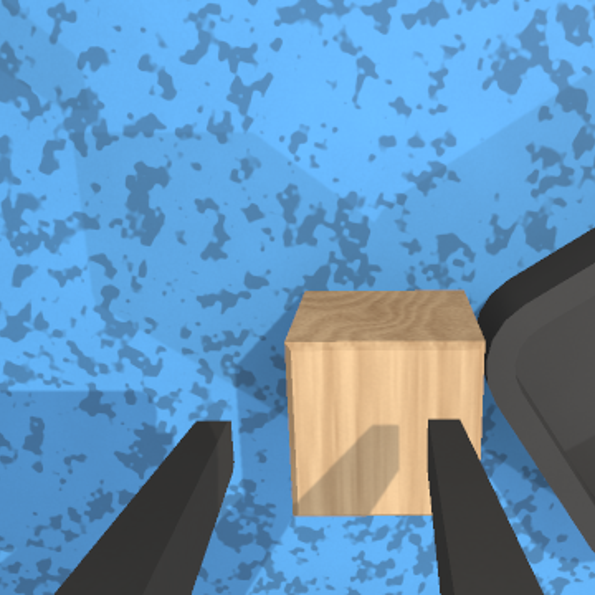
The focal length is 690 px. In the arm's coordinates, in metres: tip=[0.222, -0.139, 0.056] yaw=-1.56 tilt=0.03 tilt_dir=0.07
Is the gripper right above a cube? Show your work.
Cube: at (377, 395)
Where the gripper would land: (337, 396)
Offset right in the picture ≈ 0.009 m
Offset up in the picture ≈ 0.000 m
Picture right, in the arm's axes = (cos(yaw), sin(yaw)) = (cos(-1.56), sin(-1.56)) = (0.011, -1.000)
Picture up, in the arm's axes = (-sin(yaw), cos(yaw)) = (1.000, 0.011)
Move = offset right × picture right + offset up × picture up = 0.009 × (0.011, -1.000) + 0.000 × (1.000, 0.011) = (0.000, -0.009) m
Goal = tip + move = (0.222, -0.139) + (0.000, -0.009) = (0.222, -0.148) m
Distance to move = √(0.000² + (-0.009)²) = 0.009 m
Lined up (within 0.02 m)? 0.009 < 0.02, so yes
